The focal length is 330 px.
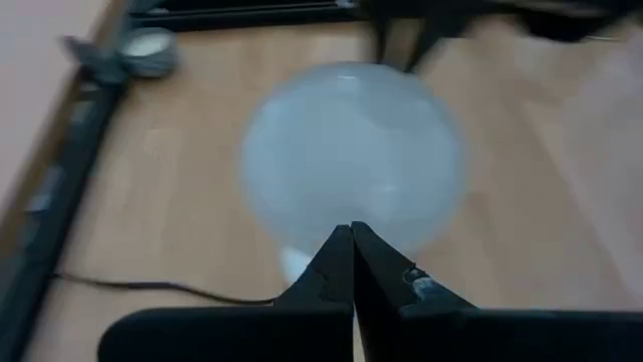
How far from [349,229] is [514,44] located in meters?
0.444

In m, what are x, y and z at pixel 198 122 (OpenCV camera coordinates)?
(-0.135, -0.066, 0.350)

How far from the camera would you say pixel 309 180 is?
12.8 cm

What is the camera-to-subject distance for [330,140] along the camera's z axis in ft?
0.445

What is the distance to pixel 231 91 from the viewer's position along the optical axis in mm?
376

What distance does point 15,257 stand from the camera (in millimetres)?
264

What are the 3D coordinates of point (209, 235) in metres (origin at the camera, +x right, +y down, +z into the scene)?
(-0.099, 0.045, 0.281)

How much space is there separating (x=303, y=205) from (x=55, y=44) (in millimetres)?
489

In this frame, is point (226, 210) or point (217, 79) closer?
point (226, 210)

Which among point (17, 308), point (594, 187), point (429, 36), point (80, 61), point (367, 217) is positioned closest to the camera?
point (367, 217)

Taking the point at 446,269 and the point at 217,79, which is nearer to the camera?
the point at 446,269

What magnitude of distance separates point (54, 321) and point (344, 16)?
1.479 feet

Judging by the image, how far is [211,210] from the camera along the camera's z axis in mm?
294

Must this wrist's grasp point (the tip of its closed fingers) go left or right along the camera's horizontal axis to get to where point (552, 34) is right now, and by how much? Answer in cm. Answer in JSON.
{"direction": "right", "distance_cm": 10.9}

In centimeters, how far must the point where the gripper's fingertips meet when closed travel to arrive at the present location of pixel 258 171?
4.7

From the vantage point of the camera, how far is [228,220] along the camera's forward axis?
0.289 m

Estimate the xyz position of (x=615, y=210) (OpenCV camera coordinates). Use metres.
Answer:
(0.266, 0.025, 0.293)

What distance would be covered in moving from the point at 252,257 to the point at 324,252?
0.202 m

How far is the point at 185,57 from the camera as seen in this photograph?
0.408 metres

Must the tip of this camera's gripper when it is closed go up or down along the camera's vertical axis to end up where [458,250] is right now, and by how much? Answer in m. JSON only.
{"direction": "down", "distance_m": 0.038}

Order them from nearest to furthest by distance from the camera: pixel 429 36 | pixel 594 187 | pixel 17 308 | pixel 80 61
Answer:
pixel 429 36, pixel 17 308, pixel 594 187, pixel 80 61

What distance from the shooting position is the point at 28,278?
0.813 ft

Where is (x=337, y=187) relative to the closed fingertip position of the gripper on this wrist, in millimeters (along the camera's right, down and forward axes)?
(-5, -17, 16)

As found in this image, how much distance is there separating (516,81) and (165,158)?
40.4cm

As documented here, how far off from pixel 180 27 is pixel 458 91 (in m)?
0.367

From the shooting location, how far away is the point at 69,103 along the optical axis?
1.231 ft
